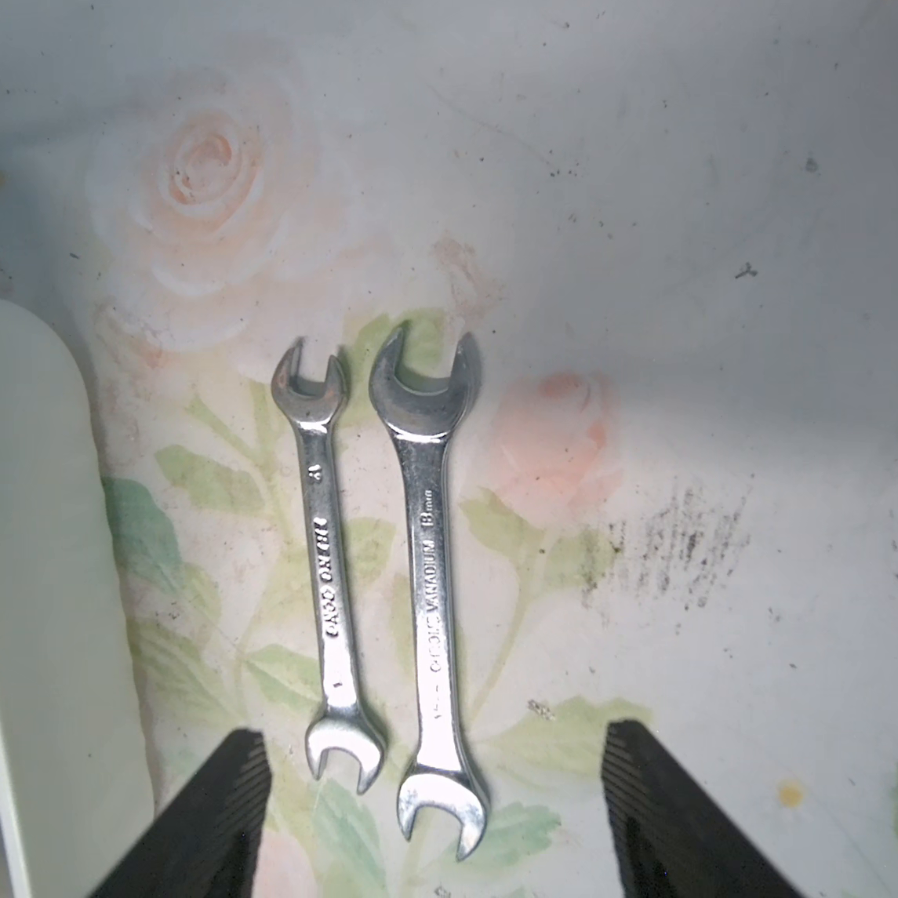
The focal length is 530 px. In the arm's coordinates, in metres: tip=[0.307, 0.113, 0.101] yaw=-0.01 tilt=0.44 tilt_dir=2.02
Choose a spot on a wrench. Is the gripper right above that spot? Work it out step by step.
Wrench: at (422, 416)
Spot straight below the gripper: (476, 579)
Error right in the picture ≈ -0.019 m
Error up in the picture ≈ 0.053 m
Picture right, in the arm's axes = (cos(yaw), sin(yaw)) = (cos(-0.01), sin(-0.01)) = (1.000, -0.010)
Picture up, in the arm's axes = (-sin(yaw), cos(yaw)) = (0.010, 1.000)
Move = error right × picture right + error up × picture up = -0.019 × (1.000, -0.010) + 0.053 × (0.010, 1.000) = (-0.018, 0.053) m
New position = tip + move = (0.307, 0.113) + (-0.018, 0.053) = (0.289, 0.166) m
Distance to move = √((-0.018)² + 0.053²) = 0.056 m
Lined up (within 0.02 m)? 0.056 ≥ 0.02, so no
